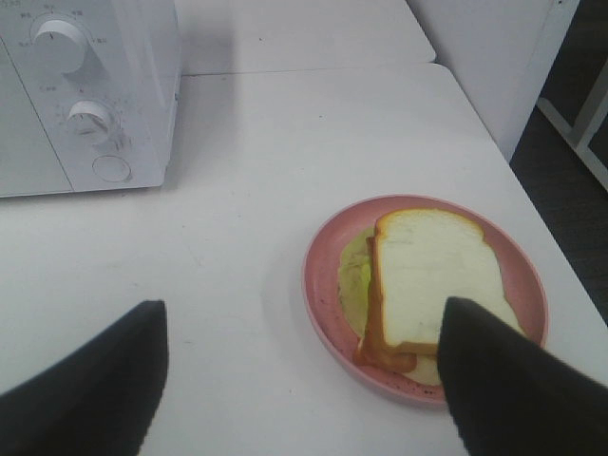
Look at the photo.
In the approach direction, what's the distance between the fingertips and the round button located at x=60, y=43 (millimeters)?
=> 295
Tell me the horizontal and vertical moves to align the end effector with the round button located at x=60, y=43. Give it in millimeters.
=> left 182; up 60
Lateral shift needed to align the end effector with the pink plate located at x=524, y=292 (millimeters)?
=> right 201
